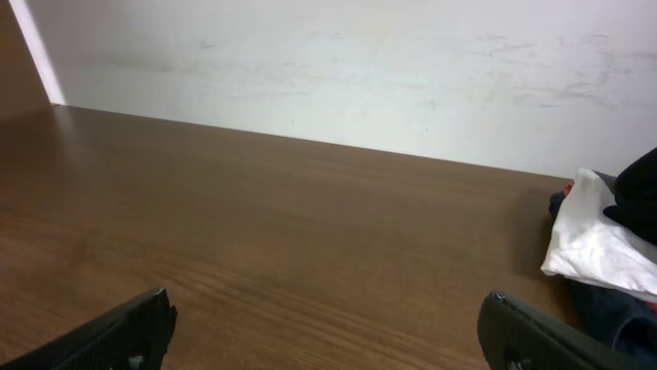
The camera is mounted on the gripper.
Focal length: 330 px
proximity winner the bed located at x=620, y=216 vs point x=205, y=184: not in this picture
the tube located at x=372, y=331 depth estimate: no tube in view
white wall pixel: x=339, y=71
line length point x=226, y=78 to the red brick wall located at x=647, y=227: not found
